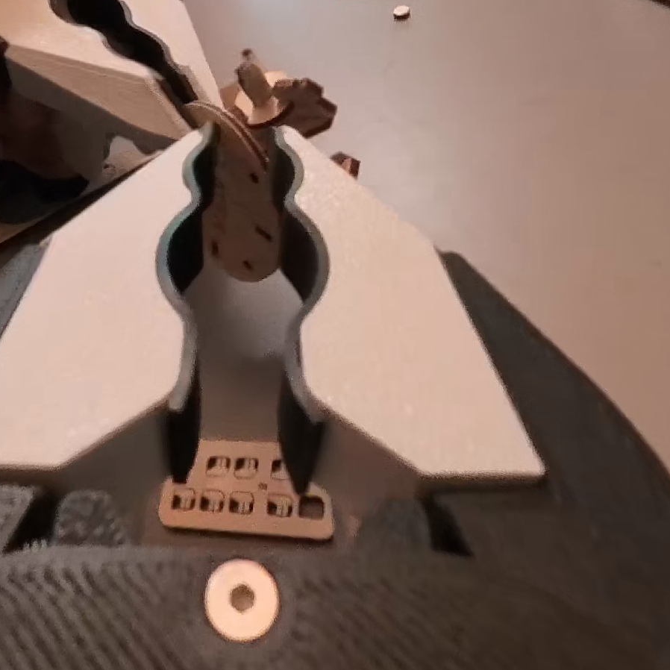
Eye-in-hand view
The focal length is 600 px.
- more distant: the spot at (523, 343) or the spot at (175, 574): spot at (523, 343)
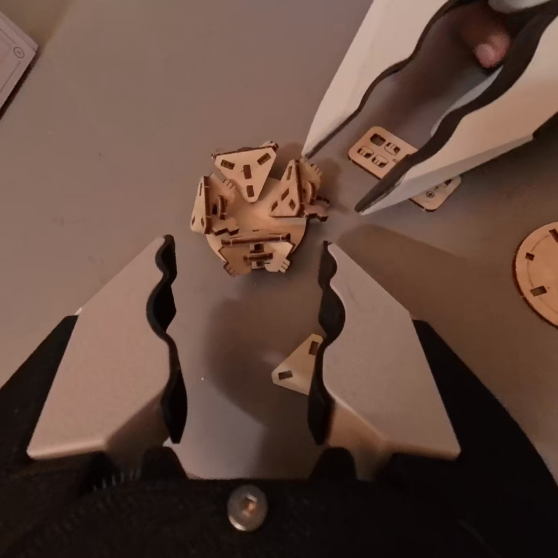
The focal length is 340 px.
- more distant: the spot at (292, 478) or the spot at (408, 416): spot at (292, 478)
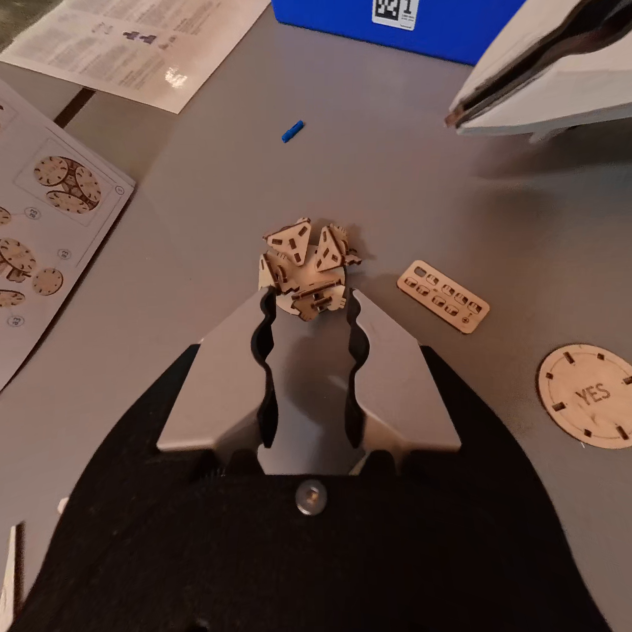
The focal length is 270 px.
- more distant: the spot at (190, 7) or the spot at (112, 309): spot at (190, 7)
